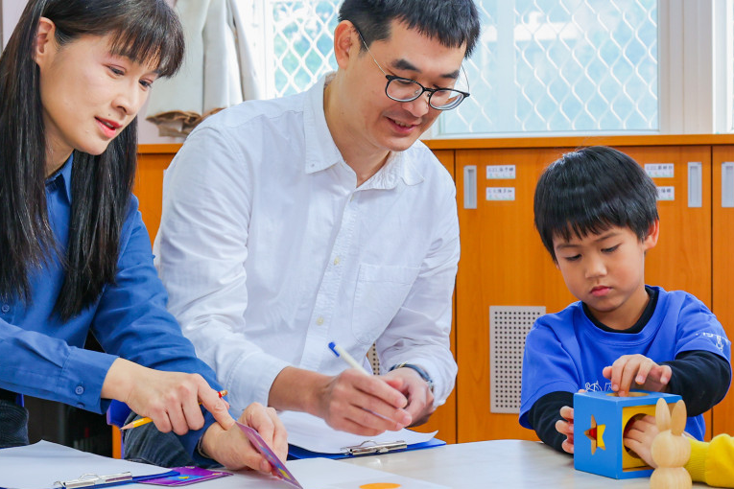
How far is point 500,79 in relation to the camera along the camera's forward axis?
13.4 ft

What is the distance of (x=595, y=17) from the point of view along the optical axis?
3.97 m

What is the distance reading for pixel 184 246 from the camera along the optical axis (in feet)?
5.78

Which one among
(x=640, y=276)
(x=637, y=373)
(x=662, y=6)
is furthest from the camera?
(x=662, y=6)

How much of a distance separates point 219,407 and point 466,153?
7.72ft

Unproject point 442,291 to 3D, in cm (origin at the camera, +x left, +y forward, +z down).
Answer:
(-15, 198, 9)

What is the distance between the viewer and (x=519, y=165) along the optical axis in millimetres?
3514

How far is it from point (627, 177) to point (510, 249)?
1.80 m

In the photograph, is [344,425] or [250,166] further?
[250,166]

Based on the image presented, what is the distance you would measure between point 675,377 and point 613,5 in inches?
109

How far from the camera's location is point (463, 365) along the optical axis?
11.7 ft

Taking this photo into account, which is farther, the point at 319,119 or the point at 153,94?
the point at 153,94

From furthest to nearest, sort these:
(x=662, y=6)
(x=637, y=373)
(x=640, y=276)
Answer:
(x=662, y=6) > (x=640, y=276) > (x=637, y=373)

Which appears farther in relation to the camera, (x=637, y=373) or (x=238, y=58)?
(x=238, y=58)

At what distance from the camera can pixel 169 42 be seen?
5.07ft

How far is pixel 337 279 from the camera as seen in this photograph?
1844 millimetres

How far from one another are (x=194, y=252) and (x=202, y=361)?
0.27 metres

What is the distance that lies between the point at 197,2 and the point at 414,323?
247 cm

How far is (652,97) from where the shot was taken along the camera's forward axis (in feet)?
12.9

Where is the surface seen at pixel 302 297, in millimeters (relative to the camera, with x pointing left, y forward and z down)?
(118, 1842, 98)

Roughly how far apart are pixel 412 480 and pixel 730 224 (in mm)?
2452

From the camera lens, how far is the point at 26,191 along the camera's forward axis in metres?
1.45

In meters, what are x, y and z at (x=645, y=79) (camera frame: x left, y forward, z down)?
(-1.11, 3.93, -0.66)
